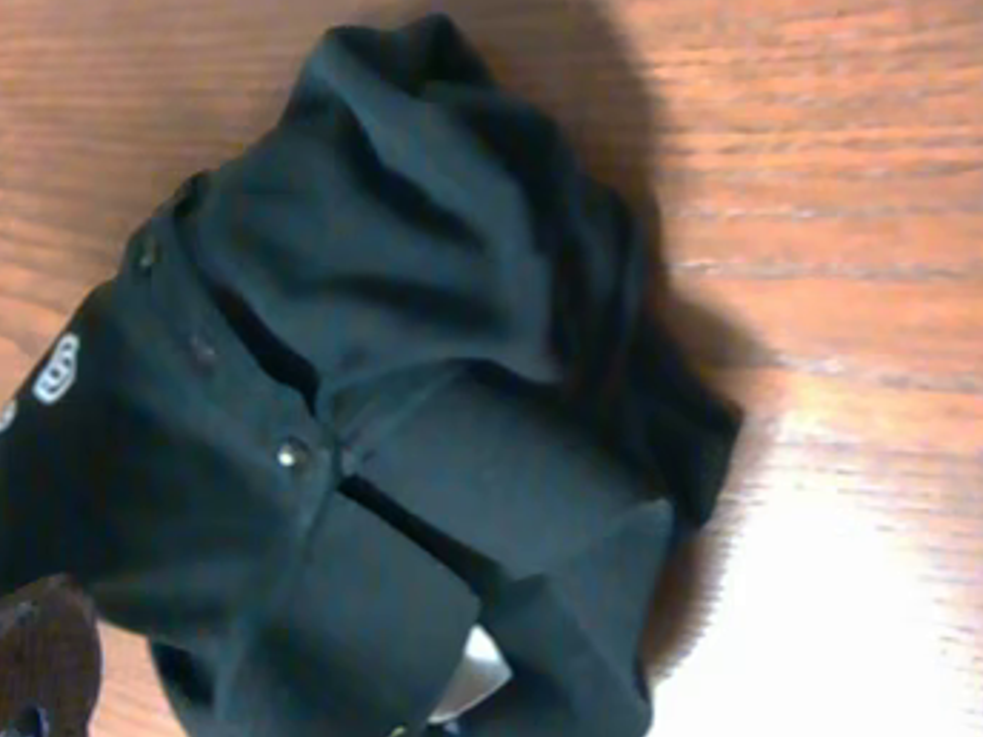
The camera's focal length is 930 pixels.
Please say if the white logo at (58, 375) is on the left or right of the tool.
left
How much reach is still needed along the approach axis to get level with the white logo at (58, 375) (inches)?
7.4 inches
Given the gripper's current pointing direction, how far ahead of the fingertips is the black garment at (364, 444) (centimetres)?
14.4 centimetres
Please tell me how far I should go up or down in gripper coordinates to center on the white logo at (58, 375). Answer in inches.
down 2.7 inches
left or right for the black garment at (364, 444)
left
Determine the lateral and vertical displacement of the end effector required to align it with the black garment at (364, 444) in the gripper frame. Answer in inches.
left 2.1 inches, down 2.6 inches
